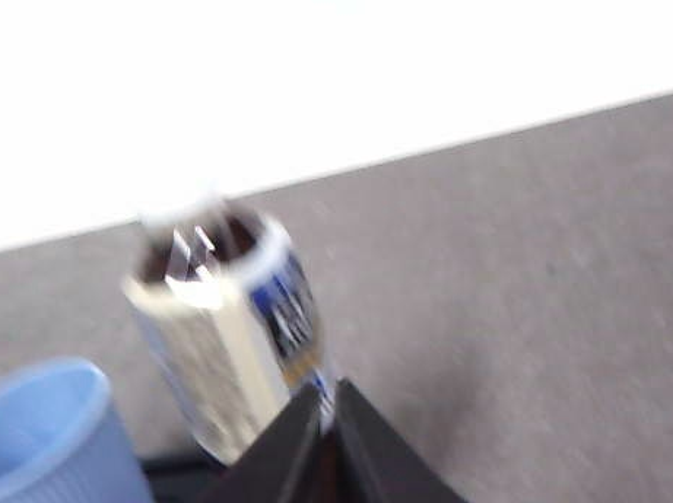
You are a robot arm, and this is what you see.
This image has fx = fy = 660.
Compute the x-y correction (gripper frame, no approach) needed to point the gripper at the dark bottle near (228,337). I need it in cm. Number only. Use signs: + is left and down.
(3.1, 3.1)

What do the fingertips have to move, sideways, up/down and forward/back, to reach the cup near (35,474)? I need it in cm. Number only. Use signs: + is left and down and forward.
(11.3, 10.5, 10.4)

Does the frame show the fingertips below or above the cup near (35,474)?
above

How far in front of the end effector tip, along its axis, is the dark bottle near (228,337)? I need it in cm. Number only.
8.0

